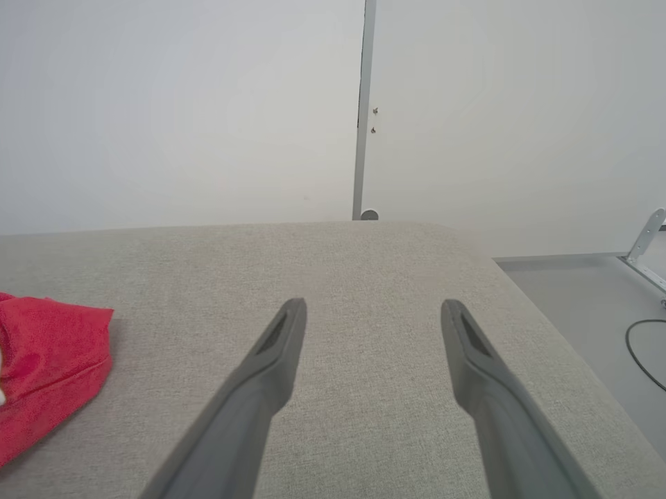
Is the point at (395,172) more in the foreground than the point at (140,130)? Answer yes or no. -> no
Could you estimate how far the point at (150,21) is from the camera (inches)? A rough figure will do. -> 21 in
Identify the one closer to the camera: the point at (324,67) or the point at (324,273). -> the point at (324,273)
